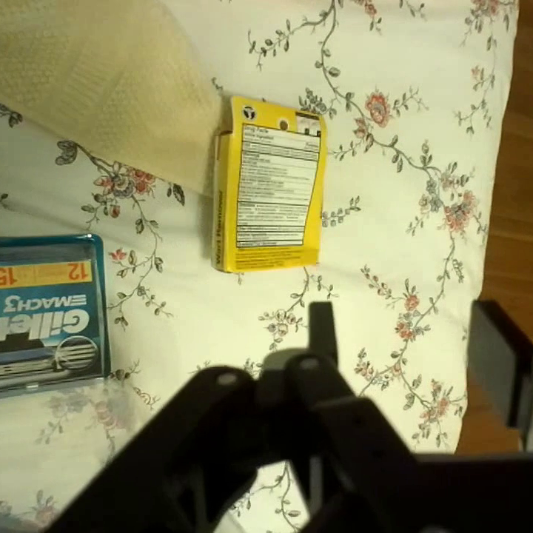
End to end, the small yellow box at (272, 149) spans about 11.8 centimeters.
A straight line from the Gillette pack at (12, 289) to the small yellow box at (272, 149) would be 18.7 centimeters long.
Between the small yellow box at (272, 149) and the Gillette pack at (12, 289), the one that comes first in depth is the Gillette pack.
